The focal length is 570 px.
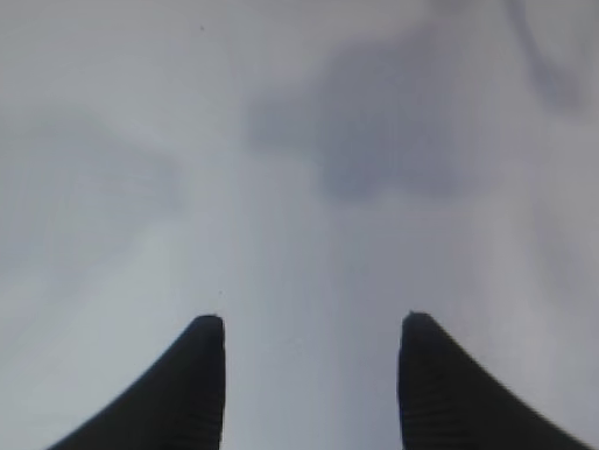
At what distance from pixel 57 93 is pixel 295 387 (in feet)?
0.514

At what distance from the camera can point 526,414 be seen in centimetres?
8.2

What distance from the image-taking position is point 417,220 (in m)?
0.248

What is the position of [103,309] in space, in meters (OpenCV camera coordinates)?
(-0.081, 0.035, 0.240)

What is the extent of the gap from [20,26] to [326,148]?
13.3cm

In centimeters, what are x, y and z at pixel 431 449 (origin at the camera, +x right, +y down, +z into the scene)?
(2.2, 3.7, 9.7)

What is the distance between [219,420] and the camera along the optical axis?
0.113m

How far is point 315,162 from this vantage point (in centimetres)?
24.3

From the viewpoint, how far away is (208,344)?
104mm

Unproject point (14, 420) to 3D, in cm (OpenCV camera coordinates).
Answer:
(-11.6, 7.9, 23.9)

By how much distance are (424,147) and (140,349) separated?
14.7 centimetres

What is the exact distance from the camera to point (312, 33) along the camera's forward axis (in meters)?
0.240

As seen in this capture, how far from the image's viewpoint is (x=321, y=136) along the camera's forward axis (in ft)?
0.797

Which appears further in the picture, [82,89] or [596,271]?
[596,271]

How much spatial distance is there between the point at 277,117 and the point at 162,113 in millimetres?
48

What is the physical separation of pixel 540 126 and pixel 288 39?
11.6 cm

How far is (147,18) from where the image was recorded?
234 millimetres

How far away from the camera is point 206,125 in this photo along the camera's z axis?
239mm

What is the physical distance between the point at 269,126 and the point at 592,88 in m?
0.143
